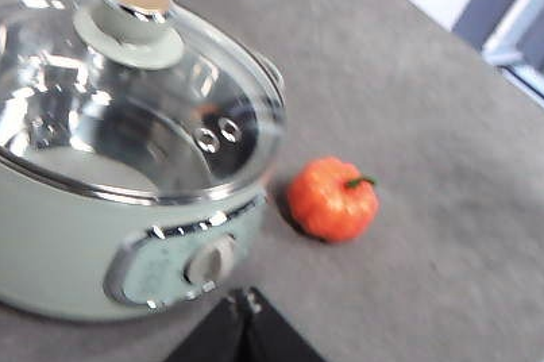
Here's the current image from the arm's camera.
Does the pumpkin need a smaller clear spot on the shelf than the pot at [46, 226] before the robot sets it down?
yes
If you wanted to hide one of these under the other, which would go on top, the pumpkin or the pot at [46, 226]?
the pot
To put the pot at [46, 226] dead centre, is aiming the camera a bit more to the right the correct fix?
no
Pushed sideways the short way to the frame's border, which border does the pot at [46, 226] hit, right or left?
left
